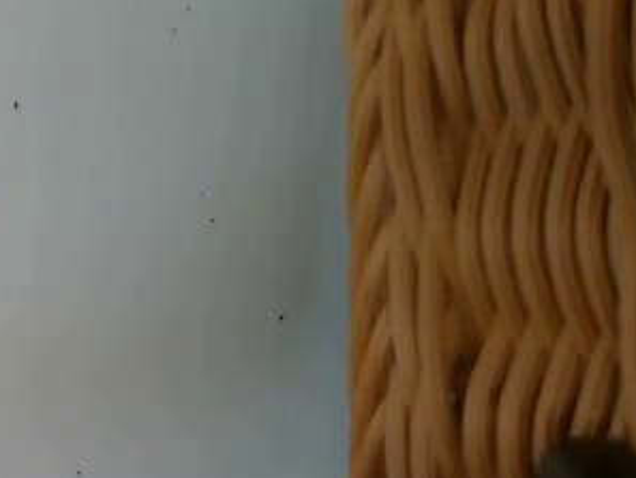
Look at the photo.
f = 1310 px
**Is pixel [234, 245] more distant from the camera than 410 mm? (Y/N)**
N

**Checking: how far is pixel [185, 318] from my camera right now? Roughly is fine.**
Roughly 272 mm

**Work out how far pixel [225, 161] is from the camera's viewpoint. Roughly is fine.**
Roughly 276 mm

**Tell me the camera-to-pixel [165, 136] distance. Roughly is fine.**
Roughly 261 mm

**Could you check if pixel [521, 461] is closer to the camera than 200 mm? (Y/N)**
Y

